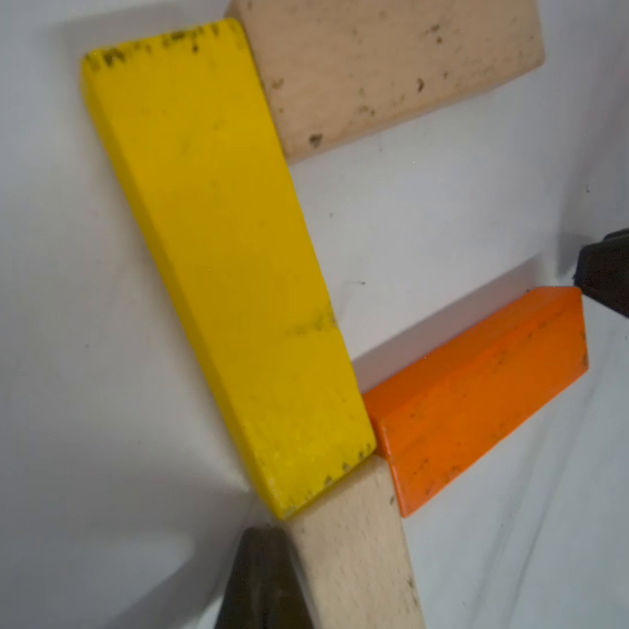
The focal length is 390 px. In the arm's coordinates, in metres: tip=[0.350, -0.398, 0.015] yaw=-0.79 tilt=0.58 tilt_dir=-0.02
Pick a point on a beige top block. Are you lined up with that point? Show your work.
Beige top block: at (390, 72)
Spot straight below the gripper: (259, 548)
Offset right in the image ≈ 0.023 m
Offset up in the image ≈ 0.104 m
Image right, in the arm's axes = (cos(yaw), sin(yaw)) = (cos(-0.79), sin(-0.79)) = (0.704, -0.710)
Image up, in the arm's axes = (-sin(yaw), cos(yaw)) = (0.710, 0.704)
Move = offset right * image right + offset up * image up = 0.023 * (0.704, -0.710) + 0.104 * (0.710, 0.704) = (0.090, 0.057) m
New position = tip + move = (0.350, -0.398) + (0.090, 0.057) = (0.440, -0.341) m
Length of the move = sqrt(0.090^2 + 0.057^2) = 0.107 m
Lined up (within 0.02 m)? 0.107 >= 0.02, so no
